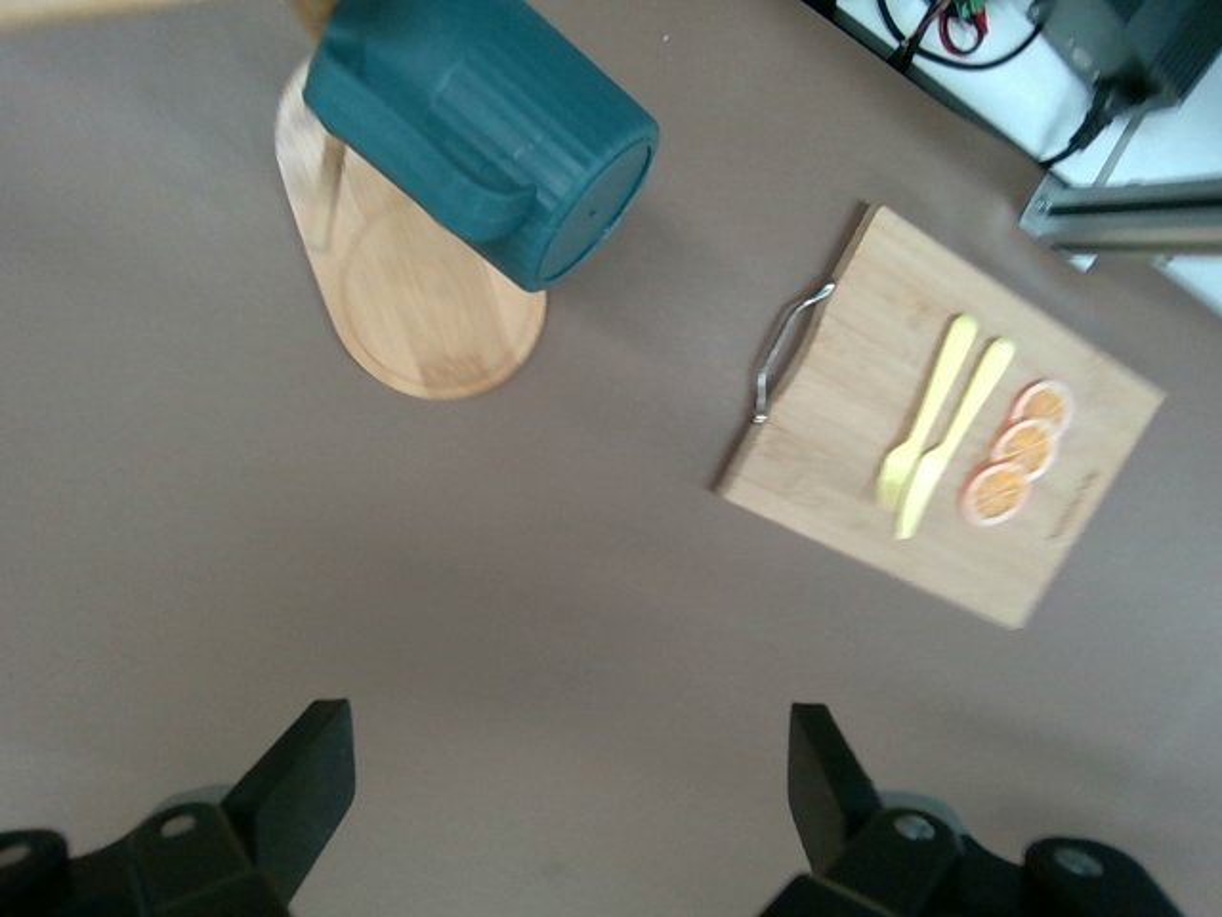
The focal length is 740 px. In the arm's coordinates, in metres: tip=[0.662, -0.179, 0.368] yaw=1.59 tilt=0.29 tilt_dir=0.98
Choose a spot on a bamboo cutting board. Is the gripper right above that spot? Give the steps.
Bamboo cutting board: at (804, 469)
Going straight down, the gripper lands at: (472, 428)
Offset right in the picture ≈ 0.246 m
Offset up in the picture ≈ -0.046 m
Picture right, in the arm's axes = (cos(yaw), sin(yaw)) = (cos(1.59), sin(1.59)) = (-0.019, 1.000)
Picture up, in the arm's axes = (-sin(yaw), cos(yaw)) = (-1.000, -0.019)
Move = offset right * picture right + offset up * picture up = 0.246 * (-0.019, 1.000) + (-0.046) * (-1.000, -0.019) = (0.041, 0.247) m
Goal = tip + move = (0.662, -0.179) + (0.041, 0.247) = (0.703, 0.068) m
Distance to move = sqrt(0.041^2 + 0.247^2) = 0.250 m
Lined up (within 0.02 m)? 0.250 >= 0.02, so no
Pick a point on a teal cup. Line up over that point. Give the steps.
Teal cup: at (468, 100)
Going straight down, the gripper lands at: (472, 428)
Offset right in the picture ≈ -0.006 m
Offset up in the picture ≈ 0.155 m
Picture right, in the arm's axes = (cos(yaw), sin(yaw)) = (cos(1.59), sin(1.59)) = (-0.019, 1.000)
Picture up, in the arm's axes = (-sin(yaw), cos(yaw)) = (-1.000, -0.019)
Move = offset right * picture right + offset up * picture up = -0.006 * (-0.019, 1.000) + 0.155 * (-1.000, -0.019) = (-0.155, -0.009) m
Goal = tip + move = (0.662, -0.179) + (-0.155, -0.009) = (0.507, -0.188) m
Distance to move = sqrt((-0.155)^2 + (-0.009)^2) = 0.155 m
Lined up before moving (within 0.02 m)? 0.155 >= 0.02, so no
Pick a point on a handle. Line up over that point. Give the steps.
Handle: at (468, 195)
Going straight down, the gripper lands at: (472, 428)
Offset right in the picture ≈ -0.009 m
Offset up in the picture ≈ 0.125 m
Picture right, in the arm's axes = (cos(yaw), sin(yaw)) = (cos(1.59), sin(1.59)) = (-0.019, 1.000)
Picture up, in the arm's axes = (-sin(yaw), cos(yaw)) = (-1.000, -0.019)
Move = offset right * picture right + offset up * picture up = -0.009 * (-0.019, 1.000) + 0.125 * (-1.000, -0.019) = (-0.125, -0.011) m
Goal = tip + move = (0.662, -0.179) + (-0.125, -0.011) = (0.537, -0.190) m
Distance to move = sqrt((-0.125)^2 + (-0.011)^2) = 0.125 m
Lined up before moving (within 0.02 m)? 0.125 >= 0.02, so no
